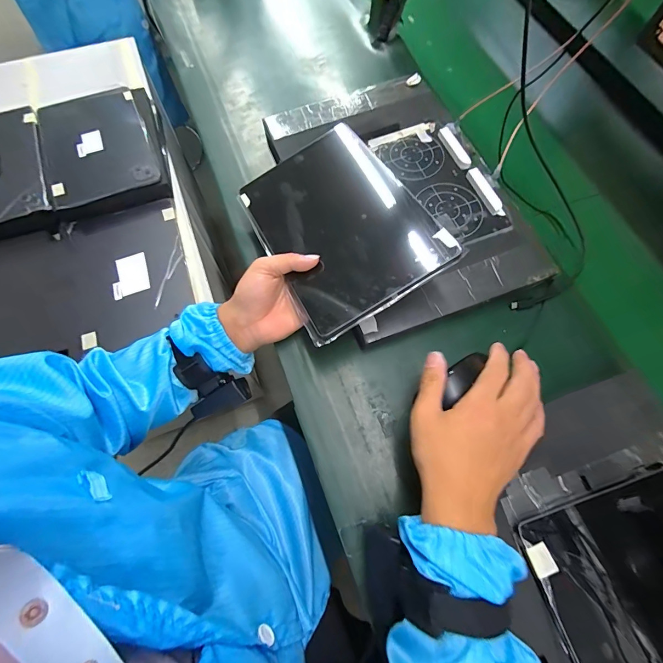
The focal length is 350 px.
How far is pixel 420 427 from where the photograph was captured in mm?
314

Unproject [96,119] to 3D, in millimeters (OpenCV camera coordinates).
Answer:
(-408, -368, 614)

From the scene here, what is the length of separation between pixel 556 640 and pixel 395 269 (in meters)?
0.36

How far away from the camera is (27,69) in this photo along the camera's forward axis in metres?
0.75

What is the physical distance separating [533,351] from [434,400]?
17.9cm

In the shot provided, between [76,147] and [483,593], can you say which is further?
[76,147]

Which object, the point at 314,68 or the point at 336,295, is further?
the point at 314,68

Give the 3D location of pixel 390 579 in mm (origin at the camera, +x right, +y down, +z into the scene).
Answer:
(52, 219, 305)

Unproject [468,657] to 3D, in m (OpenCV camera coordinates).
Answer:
(0.093, 0.222, 0.234)

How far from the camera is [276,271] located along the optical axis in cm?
37.7

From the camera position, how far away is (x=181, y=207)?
63.6cm

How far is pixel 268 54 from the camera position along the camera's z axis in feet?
2.02

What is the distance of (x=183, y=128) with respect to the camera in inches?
50.31

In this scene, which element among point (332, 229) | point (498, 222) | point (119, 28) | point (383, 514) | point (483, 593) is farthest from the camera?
point (119, 28)

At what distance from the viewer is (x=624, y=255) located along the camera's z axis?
631 millimetres

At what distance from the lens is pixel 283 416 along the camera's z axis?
623 millimetres

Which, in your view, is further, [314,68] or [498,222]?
[314,68]

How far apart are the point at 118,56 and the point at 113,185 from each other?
1.633 feet

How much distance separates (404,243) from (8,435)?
0.36 meters

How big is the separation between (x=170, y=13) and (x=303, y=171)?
52.2 centimetres

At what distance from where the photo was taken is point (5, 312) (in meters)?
0.54

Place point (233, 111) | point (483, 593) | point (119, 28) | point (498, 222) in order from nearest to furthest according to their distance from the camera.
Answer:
point (483, 593), point (498, 222), point (233, 111), point (119, 28)

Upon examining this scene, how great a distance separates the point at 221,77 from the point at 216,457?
624mm
